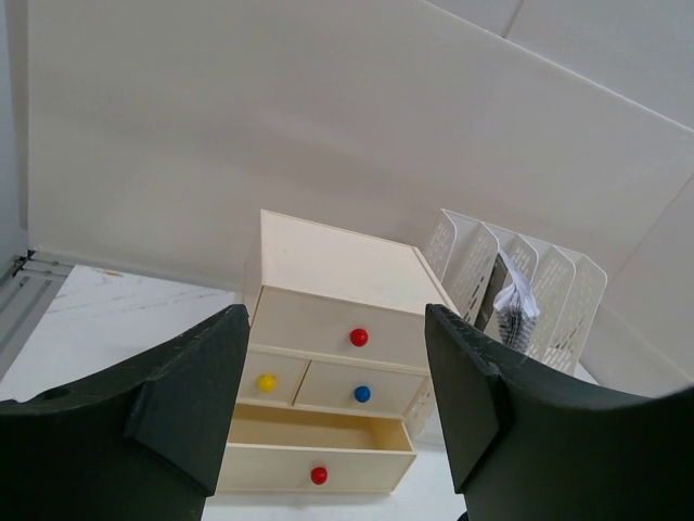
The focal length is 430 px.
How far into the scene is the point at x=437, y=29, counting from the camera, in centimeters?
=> Approximately 63.6 centimeters.
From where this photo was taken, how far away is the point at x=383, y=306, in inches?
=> Approximately 17.2 inches.
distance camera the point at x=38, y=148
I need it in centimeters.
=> Approximately 62.0 centimeters.
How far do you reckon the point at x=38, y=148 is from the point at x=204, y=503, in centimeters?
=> Approximately 70.7 centimeters.
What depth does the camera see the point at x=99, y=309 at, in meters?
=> Approximately 0.620 meters.
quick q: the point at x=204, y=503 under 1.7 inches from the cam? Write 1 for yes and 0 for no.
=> 0
